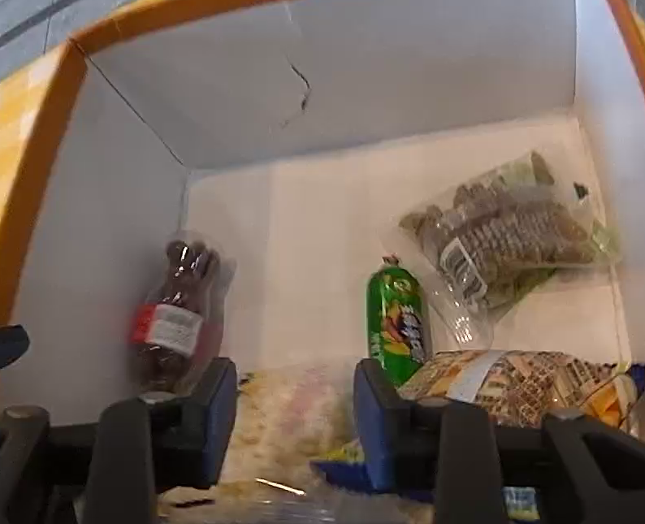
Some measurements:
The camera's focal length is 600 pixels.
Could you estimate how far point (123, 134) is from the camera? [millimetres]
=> 270 millimetres
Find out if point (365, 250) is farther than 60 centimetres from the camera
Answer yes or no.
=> No
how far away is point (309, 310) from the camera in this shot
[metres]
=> 0.284 metres
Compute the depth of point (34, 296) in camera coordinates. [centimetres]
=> 21.3 centimetres
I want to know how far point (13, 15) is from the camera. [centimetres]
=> 136.8 centimetres
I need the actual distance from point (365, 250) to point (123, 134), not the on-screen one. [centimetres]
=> 12.7 centimetres
